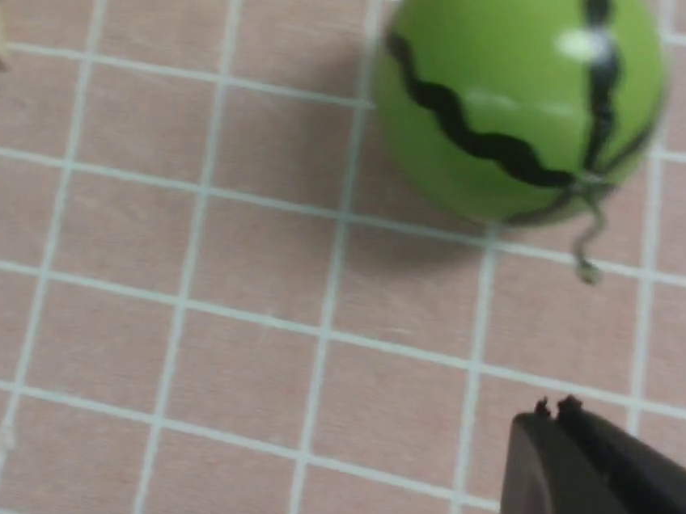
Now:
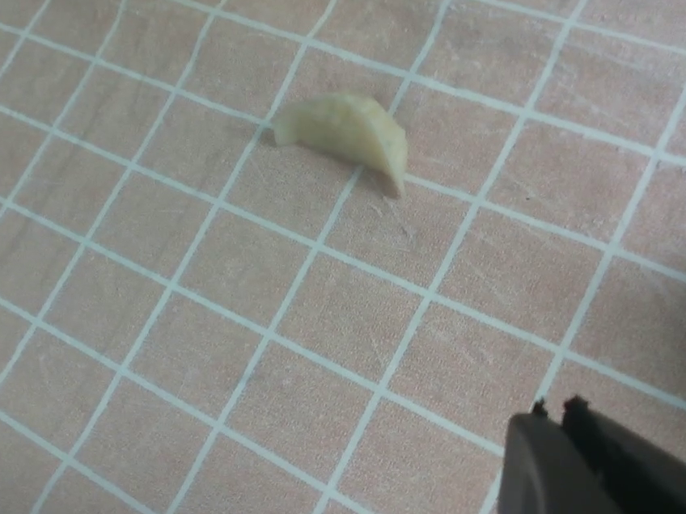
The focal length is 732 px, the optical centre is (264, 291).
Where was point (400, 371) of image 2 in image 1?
[60, 248]
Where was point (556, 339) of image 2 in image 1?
[196, 179]
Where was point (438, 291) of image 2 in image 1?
[76, 158]
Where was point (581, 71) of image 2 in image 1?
out of view
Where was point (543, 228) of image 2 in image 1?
[159, 71]
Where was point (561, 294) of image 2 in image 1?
[189, 133]
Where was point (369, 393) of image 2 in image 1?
[34, 278]
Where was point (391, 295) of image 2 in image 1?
[29, 174]
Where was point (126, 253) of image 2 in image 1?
out of view
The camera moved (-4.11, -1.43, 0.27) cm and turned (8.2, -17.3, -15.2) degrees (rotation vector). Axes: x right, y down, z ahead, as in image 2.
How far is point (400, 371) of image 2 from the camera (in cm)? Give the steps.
Match in image 1: (60, 248)
Lens distortion: small
With the camera's turn undone = (60, 248) rotated by (-8.2, 17.3, 15.2) degrees = (288, 331)
Shift in x = 288 - 400 = -112 px
Pixels from centre = 288 - 264 = 24 px
Depth = (focal length · move right - pixels from centre · move ahead) / shift = (732 · (-4.11) - 24 · 0.27) / (-112) = (-3008.52 - 6.48) / (-112) = -3015 / (-112) = 26.9 cm
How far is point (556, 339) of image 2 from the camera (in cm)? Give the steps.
Match in image 1: (196, 179)
Lens distortion: small
With the camera's turn undone = (196, 179) rotated by (-8.2, 17.3, 15.2) degrees = (435, 299)
Shift in x = 435 - 556 = -121 px
Pixels from centre = 435 - 264 = 171 px
Depth = (focal length · move right - pixels from centre · move ahead) / shift = (732 · (-4.11) - 171 · 0.27) / (-121) = (-3008.52 - 46.17) / (-121) = -3054.69 / (-121) = 25.2 cm
